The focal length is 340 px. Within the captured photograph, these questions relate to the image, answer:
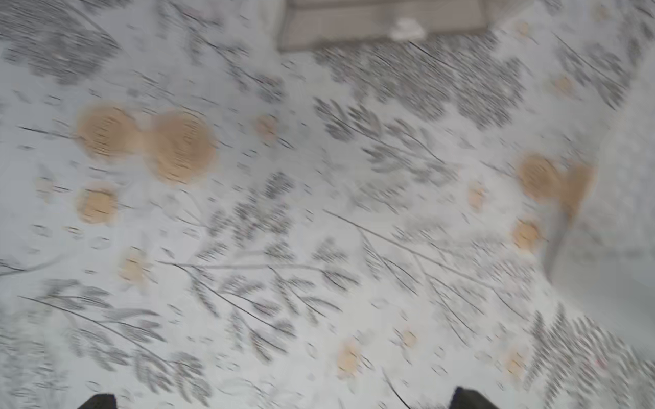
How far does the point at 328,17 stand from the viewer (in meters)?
0.19

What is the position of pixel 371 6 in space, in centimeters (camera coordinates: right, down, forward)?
(2.2, -9.8, 19.0)

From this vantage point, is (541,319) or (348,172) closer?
(348,172)

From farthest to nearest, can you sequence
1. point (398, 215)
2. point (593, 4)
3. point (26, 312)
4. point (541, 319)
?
point (593, 4)
point (541, 319)
point (398, 215)
point (26, 312)

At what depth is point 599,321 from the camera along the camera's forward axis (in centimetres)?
26.8

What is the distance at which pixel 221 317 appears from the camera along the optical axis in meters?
0.19

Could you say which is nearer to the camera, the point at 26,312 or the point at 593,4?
the point at 26,312

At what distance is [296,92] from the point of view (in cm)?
21.1

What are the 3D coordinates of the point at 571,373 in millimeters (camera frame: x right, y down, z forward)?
(163, 108, 261)

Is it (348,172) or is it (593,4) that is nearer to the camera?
(348,172)

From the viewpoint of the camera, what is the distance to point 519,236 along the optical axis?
0.25m

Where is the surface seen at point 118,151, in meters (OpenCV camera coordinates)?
(-0.117, -0.028, 0.178)

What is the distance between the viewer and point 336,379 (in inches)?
8.28

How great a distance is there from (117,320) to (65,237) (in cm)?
5.1

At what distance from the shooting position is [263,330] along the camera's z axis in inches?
7.81

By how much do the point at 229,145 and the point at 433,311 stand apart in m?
0.16

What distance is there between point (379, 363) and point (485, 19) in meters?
0.21

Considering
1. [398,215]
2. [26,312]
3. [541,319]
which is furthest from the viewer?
[541,319]

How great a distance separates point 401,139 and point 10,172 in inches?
8.94

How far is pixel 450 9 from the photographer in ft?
0.70

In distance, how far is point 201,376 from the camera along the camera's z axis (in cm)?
18.6

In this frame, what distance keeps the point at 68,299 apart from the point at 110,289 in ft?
0.07

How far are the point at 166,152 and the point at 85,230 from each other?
0.06 meters
